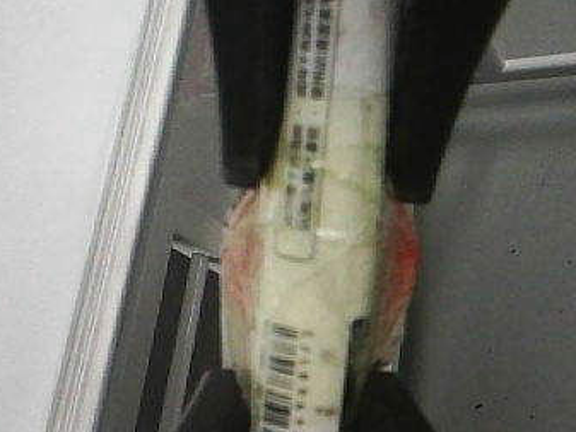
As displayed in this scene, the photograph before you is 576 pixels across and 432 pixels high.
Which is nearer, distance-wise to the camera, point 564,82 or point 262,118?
point 262,118

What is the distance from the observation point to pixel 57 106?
34.7 centimetres

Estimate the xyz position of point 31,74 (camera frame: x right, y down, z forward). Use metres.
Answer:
(-0.104, -0.058, 0.344)

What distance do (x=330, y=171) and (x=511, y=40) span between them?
1210mm

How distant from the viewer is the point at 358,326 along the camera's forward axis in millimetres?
107

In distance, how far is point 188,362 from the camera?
459 millimetres

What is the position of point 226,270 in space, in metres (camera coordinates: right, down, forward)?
(-0.008, 0.007, 0.115)

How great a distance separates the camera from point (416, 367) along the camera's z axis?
112.7 centimetres

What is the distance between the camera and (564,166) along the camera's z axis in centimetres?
113.7

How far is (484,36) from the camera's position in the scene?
0.096 metres

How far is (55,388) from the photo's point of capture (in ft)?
1.072

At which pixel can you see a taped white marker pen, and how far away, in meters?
(313, 332), 0.105 meters

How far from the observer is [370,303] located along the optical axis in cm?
10.8

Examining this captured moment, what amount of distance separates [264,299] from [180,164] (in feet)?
1.049

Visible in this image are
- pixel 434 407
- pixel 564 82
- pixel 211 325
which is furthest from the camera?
pixel 564 82

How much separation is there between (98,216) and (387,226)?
0.838ft

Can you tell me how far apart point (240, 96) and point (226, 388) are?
0.036 metres

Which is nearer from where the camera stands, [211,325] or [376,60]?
[376,60]
